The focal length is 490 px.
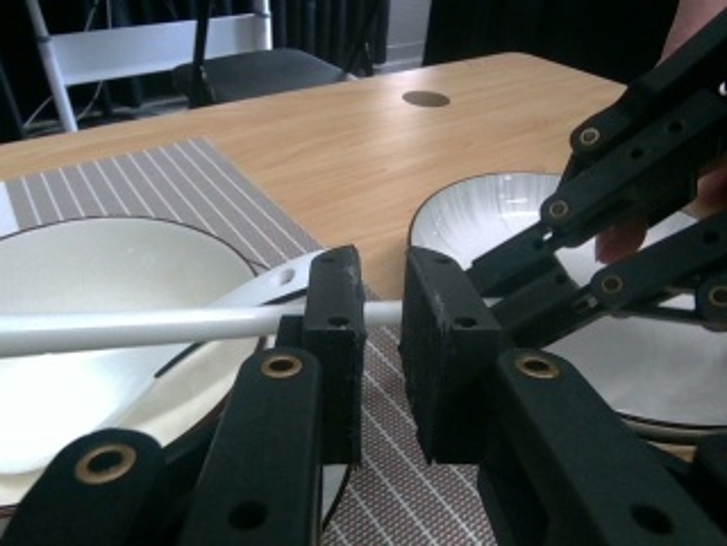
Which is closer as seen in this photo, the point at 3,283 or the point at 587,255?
the point at 3,283

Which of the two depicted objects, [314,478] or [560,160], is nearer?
[314,478]

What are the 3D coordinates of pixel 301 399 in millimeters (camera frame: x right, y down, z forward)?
(-8, 16, 63)

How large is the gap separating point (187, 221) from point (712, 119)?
0.274 m

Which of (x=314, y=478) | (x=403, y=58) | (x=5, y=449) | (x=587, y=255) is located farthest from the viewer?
(x=403, y=58)

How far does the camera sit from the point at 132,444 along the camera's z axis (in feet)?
0.185

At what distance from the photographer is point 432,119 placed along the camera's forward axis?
1.571 feet

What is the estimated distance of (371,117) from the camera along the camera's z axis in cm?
47.3

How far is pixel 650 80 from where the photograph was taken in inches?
5.17

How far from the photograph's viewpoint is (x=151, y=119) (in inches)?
17.22

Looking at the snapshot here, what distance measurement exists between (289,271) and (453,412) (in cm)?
8.2

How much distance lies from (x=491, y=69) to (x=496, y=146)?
0.766 feet

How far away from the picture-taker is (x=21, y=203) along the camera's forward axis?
0.316 meters

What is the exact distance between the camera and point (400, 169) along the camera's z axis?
1.287ft

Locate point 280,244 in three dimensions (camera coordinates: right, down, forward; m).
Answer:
(-0.051, -0.017, 0.302)

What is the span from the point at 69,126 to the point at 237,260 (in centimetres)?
173.5

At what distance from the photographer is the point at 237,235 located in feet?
1.002

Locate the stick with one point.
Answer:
(80,331)
